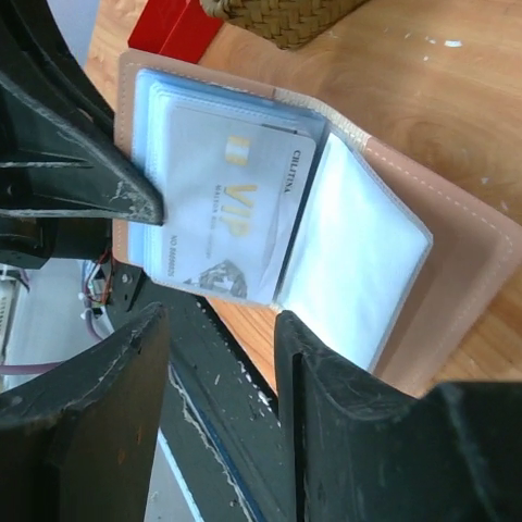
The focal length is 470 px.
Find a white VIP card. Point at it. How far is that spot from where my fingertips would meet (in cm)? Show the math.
Where the fingertips would meet: pixel (220, 315), depth ≈ 14.9 cm
White VIP card: pixel (228, 163), depth ≈ 17.5 cm
Ahead = object depth - fingertip depth = 17.5 - 14.9 = 2.6 cm
Right of the fingertips ≈ 0.2 cm
Down from the fingertips ≈ -5.4 cm
Total distance = sqrt(ahead^2 + right^2 + down^2) = sqrt(2.6^2 + 0.2^2 + (-5.4)^2) = 6.0 cm
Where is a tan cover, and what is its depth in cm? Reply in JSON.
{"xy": [482, 245], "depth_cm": 13.1}
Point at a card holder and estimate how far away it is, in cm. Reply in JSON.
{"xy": [388, 301], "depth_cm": 14.1}
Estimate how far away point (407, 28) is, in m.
0.227
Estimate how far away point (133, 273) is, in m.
0.448
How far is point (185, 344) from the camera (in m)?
0.376
